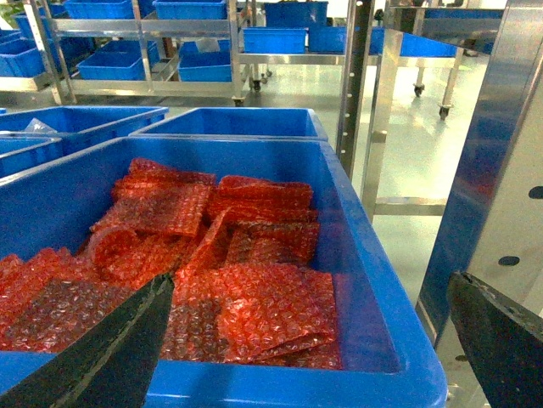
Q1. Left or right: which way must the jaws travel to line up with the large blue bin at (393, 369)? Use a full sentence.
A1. Relative to the gripper, the large blue bin at (393, 369) is on the right.

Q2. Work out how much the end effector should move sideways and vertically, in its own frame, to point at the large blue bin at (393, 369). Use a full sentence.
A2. To line the gripper up with the large blue bin at (393, 369) in its own frame, it should move 3.9 cm to the right and 5.5 cm down.

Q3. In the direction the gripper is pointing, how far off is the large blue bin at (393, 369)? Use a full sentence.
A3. The gripper's remaining advance to be level with the large blue bin at (393, 369) is 1.2 cm.

